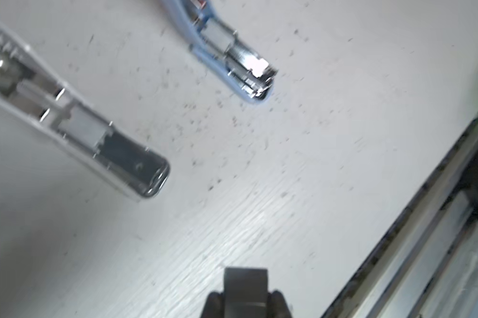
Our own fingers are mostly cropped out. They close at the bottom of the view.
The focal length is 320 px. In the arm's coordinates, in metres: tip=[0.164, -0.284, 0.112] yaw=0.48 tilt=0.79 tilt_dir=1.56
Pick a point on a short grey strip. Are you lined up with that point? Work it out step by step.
Short grey strip: pixel (245, 279)
Where the gripper would land if lowered vertically: (240, 309)
Gap right in the image ≈ -0.001 m
Gap up in the image ≈ 0.009 m
Image right, in the arm's axes = (cos(yaw), sin(yaw)) = (cos(0.48), sin(0.48)) = (0.887, 0.462)
Image up, in the arm's axes = (-sin(yaw), cos(yaw)) = (-0.462, 0.887)
Move = gap right * image right + gap up * image up = -0.001 * (0.887, 0.462) + 0.009 * (-0.462, 0.887) = (-0.005, 0.008) m
New position = tip + move = (0.164, -0.284) + (-0.005, 0.008) = (0.159, -0.276) m
Distance to move = sqrt((-0.005)^2 + 0.008^2) = 0.009 m
Lined up (within 0.02 m)? 0.009 < 0.02, so yes
